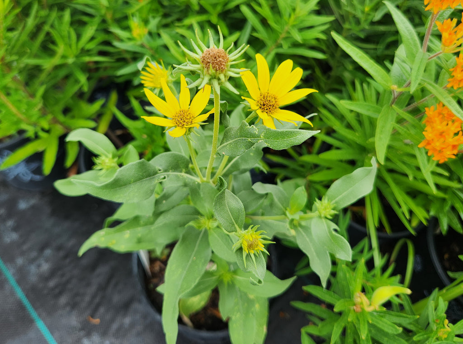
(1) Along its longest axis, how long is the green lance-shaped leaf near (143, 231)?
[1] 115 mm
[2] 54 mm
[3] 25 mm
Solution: [1]
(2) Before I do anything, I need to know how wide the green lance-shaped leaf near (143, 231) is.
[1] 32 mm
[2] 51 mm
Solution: [1]
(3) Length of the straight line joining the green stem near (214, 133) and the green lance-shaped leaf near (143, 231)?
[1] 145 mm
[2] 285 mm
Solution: [1]
